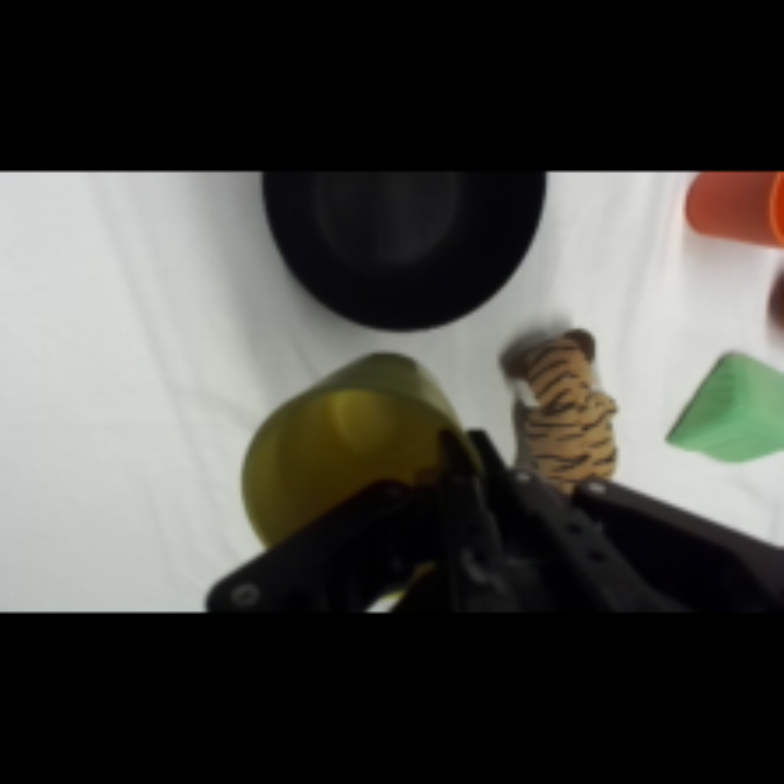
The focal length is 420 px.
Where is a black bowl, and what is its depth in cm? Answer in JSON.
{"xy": [397, 250], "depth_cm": 32.8}
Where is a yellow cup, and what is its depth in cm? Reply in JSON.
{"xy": [383, 418], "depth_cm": 20.5}
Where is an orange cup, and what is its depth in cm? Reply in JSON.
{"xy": [729, 204], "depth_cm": 30.7}
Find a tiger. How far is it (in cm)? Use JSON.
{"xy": [568, 435], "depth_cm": 33.0}
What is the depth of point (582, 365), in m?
0.327
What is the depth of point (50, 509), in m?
0.366
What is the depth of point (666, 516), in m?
0.100
